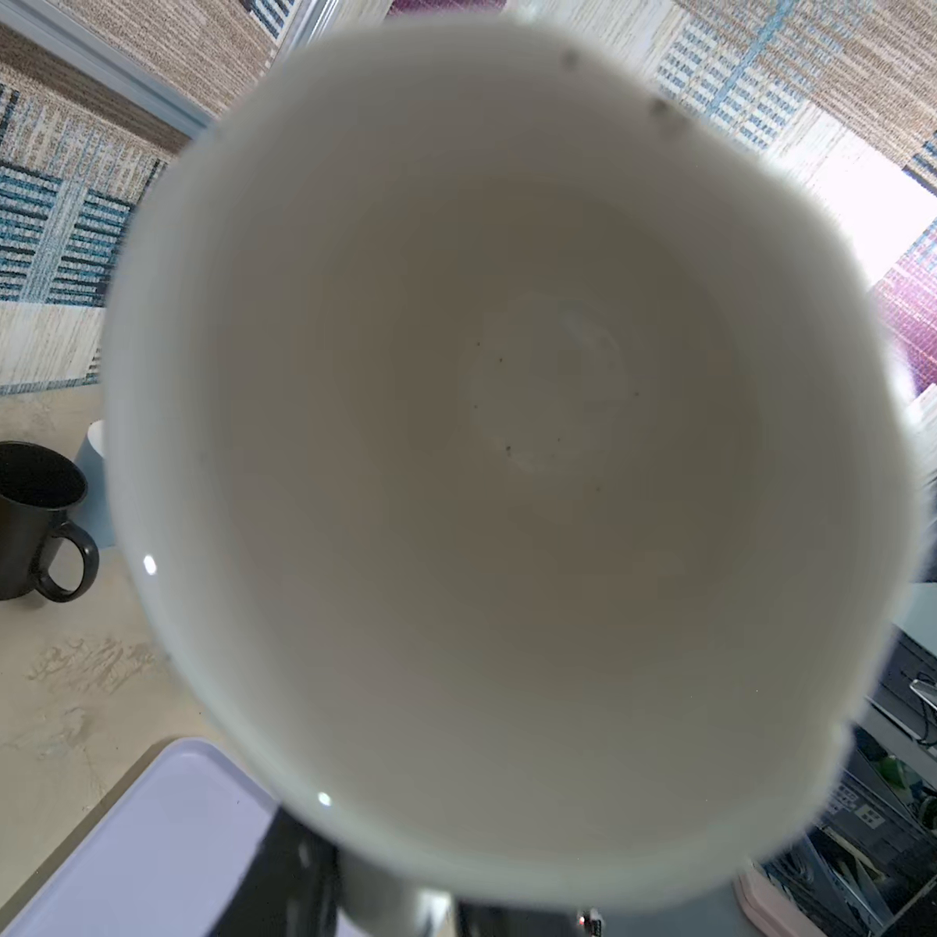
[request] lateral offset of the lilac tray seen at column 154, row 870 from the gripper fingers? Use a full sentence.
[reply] The side-to-side move that centers the gripper on the lilac tray is 6.7in to the left.
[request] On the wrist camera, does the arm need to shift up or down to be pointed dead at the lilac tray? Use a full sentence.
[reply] To be aimed dead at the lilac tray, I should move in my camera view down.
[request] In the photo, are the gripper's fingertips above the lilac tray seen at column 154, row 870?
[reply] Yes.
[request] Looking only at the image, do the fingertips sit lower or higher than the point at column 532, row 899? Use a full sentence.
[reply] In the image, the fingertips appear higher than the point at column 532, row 899.
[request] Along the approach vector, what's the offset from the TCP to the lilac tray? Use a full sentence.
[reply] To be level with the lilac tray, the gripper must still advance 5.3in.
